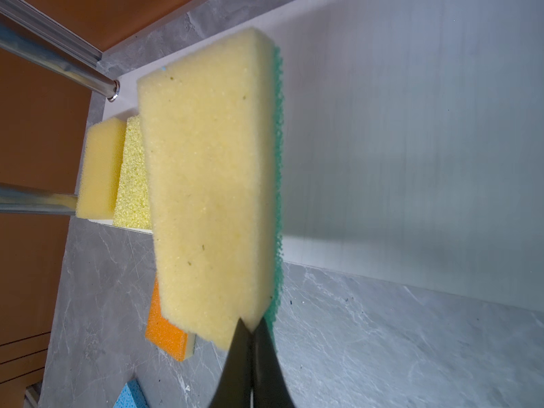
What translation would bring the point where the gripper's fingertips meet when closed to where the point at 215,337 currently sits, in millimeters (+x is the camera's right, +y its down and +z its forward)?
(-14, 5, 1)

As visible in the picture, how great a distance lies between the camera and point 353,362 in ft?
0.66

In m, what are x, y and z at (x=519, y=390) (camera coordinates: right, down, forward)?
(0.152, 0.108, 0.160)

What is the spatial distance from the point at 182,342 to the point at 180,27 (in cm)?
44.0

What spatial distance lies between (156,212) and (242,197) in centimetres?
5.3

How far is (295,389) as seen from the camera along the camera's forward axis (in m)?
0.22

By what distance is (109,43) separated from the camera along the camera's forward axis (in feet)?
1.64

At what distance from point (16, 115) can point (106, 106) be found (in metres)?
0.29

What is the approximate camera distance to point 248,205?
3.14 inches

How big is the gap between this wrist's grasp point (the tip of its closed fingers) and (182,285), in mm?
36

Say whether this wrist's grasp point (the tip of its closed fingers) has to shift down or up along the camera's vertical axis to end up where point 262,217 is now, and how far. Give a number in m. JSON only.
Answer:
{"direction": "up", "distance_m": 0.044}

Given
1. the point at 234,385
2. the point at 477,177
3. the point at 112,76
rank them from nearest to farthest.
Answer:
1. the point at 234,385
2. the point at 477,177
3. the point at 112,76

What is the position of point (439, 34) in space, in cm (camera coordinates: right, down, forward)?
(9.7, -9.3, 14.1)

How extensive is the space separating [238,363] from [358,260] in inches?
3.92

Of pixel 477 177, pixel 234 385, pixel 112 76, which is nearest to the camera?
pixel 234 385

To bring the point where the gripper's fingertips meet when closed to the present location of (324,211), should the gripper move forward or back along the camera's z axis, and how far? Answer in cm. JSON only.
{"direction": "forward", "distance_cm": 6.3}

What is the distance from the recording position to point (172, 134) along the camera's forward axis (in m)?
0.09

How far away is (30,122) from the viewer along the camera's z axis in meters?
0.43

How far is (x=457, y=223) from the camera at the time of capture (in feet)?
0.42

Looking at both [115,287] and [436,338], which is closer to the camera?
[436,338]

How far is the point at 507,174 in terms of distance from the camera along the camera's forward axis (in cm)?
12.2

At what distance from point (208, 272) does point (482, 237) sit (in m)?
0.13

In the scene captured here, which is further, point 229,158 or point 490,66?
point 490,66

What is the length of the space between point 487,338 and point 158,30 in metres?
0.56

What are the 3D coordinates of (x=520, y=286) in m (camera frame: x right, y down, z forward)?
(0.112, 0.035, 0.116)

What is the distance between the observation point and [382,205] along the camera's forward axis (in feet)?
0.47
